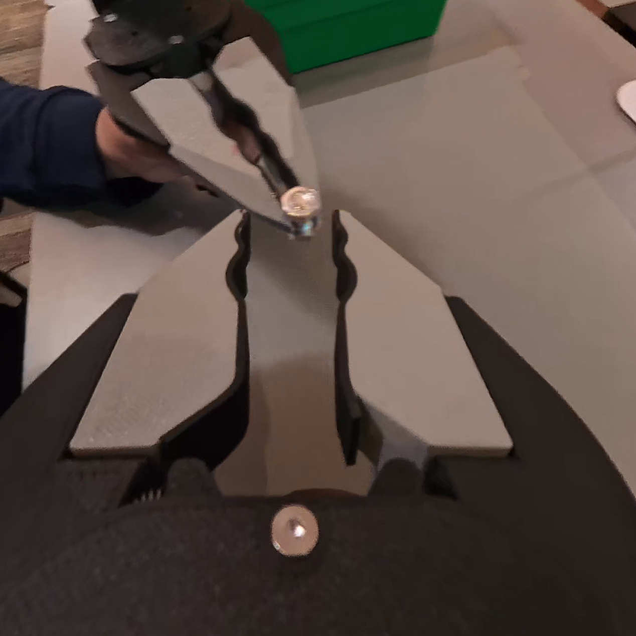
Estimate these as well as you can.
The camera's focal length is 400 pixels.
What's the camera's distance to the point at [631, 182]?
[A] 0.317 meters
[B] 0.165 meters
[C] 0.611 meters
Answer: A
Range to the point at [401, 251]?
[A] 0.527 meters
[B] 0.300 meters
Answer: B
How far does the point at [352, 179] sit from the point at [401, 251]?
[A] 0.372 meters
[B] 0.078 meters
[C] 0.170 meters
[D] 0.814 meters
Answer: B
So how far is the point at [589, 215] from the point at [331, 317]?
[A] 0.210 meters
[B] 0.125 meters
Answer: A
How far back from the lens is the point at [589, 215]?
[A] 0.147 meters
[B] 0.308 meters
Answer: B
What is the true 3D distance from the point at [631, 182] to the point at [261, 336]?
[A] 0.582 meters
[B] 0.309 meters
Answer: B
